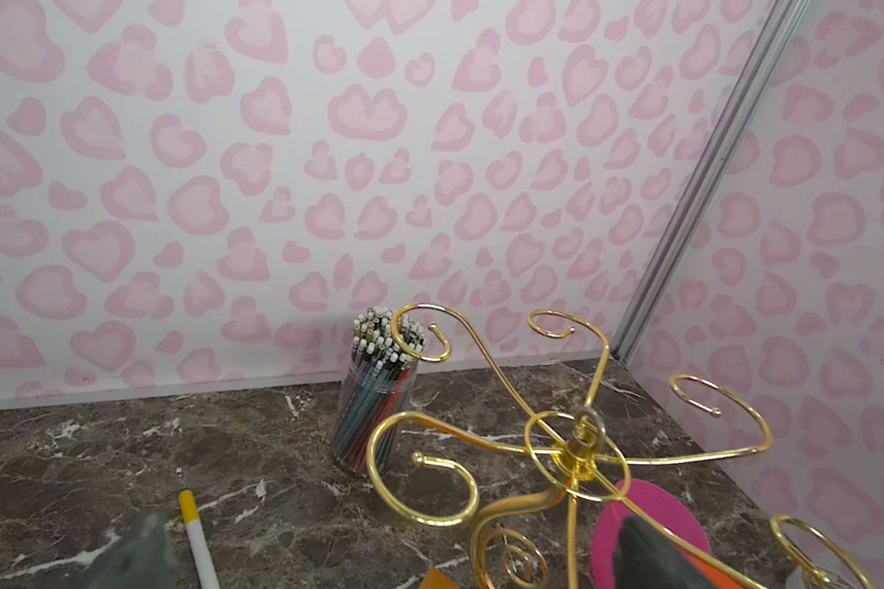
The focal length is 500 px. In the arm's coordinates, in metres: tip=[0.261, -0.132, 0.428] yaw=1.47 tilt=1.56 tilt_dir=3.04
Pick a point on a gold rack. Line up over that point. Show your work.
Gold rack: at (569, 459)
Spot straight below the gripper: below the picture
Error right in the picture ~ 0.124 m
Error up in the picture ~ 0.129 m
Picture right, in the arm's axes = (cos(yaw), sin(yaw)) = (cos(1.47), sin(1.47)) = (0.101, 0.995)
Picture up, in the arm's axes = (-sin(yaw), cos(yaw)) = (-0.995, 0.101)
Move = error right * picture right + error up * picture up = 0.124 * (0.101, 0.995) + 0.129 * (-0.995, 0.101) = (-0.116, 0.136) m
Goal = tip + move = (0.261, -0.132) + (-0.116, 0.136) = (0.145, 0.004) m
Length of the move = sqrt((-0.116)**2 + 0.136**2) = 0.179 m
Lined up before the move (within 0.02 m)? 0.179 >= 0.02, so no
